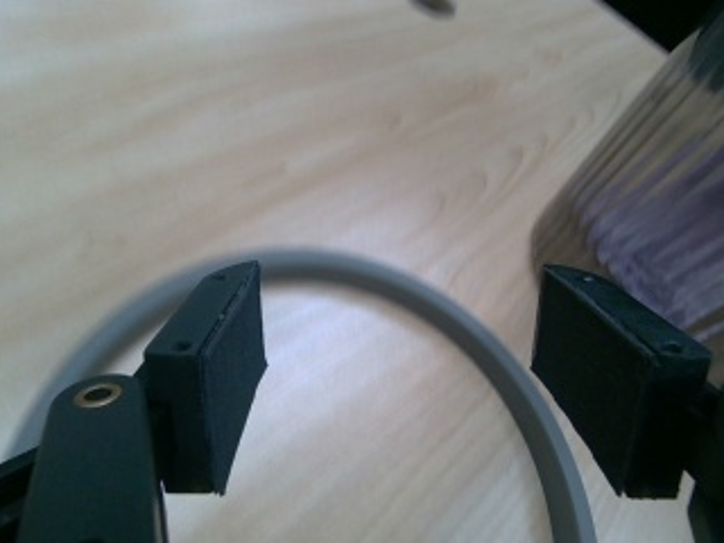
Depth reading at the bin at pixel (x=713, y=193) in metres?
0.202 meters
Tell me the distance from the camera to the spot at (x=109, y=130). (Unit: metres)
0.242 meters
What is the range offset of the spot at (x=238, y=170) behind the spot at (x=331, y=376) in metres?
0.045 meters
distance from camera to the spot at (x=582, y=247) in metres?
0.261 meters
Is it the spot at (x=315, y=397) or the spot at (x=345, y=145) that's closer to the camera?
the spot at (x=315, y=397)
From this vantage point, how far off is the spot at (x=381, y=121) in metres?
0.314 meters
